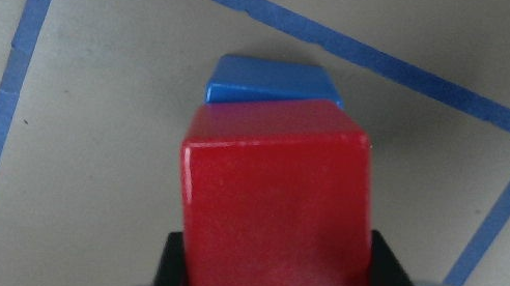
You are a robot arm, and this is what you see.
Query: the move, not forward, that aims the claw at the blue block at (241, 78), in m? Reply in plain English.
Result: About 0.011 m to the left and 0.057 m up.
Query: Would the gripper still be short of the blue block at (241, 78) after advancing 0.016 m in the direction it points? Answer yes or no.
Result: yes
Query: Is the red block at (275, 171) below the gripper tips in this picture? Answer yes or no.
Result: No.
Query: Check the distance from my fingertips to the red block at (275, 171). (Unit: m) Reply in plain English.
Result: Something like 0.048 m.
